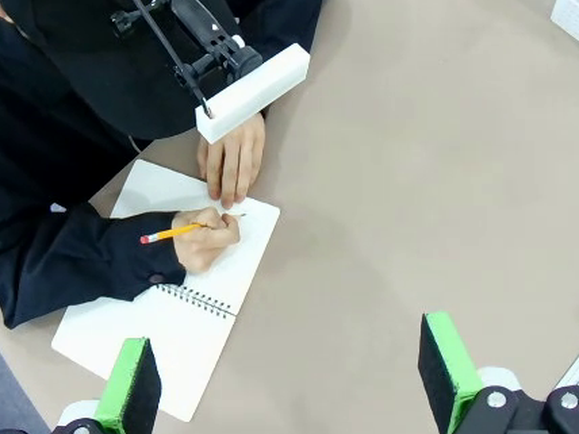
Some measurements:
depth to the point at [39, 188] (mm): 582
camera-to-point at [353, 158] distance (mm): 615
depth to the point at [81, 312] (mm): 588
Euclidean distance the point at [405, 93] to the point at [39, 188] (mm): 501
